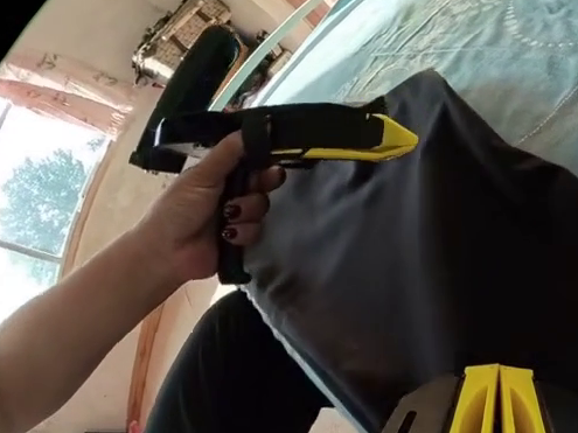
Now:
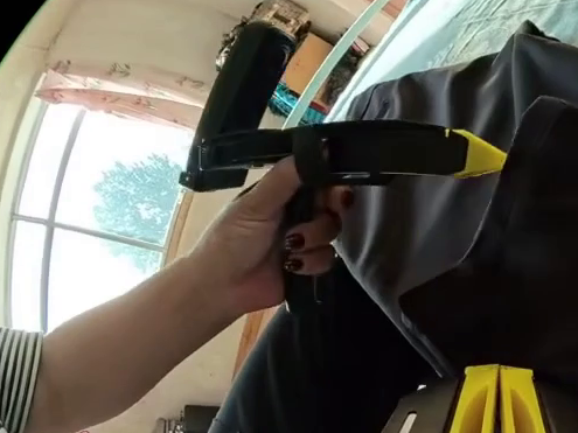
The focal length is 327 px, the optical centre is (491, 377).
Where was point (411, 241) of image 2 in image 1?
[311, 284]
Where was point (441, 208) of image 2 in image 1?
[337, 255]
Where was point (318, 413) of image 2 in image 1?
out of view
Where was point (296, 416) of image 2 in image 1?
out of view
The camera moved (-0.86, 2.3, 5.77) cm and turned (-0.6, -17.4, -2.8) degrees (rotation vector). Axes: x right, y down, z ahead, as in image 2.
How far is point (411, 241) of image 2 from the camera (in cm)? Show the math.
In image 1: (311, 284)
Lens distortion: too large to triangulate
Depth by eye ≈ 30.1 cm
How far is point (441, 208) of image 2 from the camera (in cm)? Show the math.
In image 1: (337, 255)
Lens distortion: too large to triangulate
Depth by eye ≈ 28.8 cm
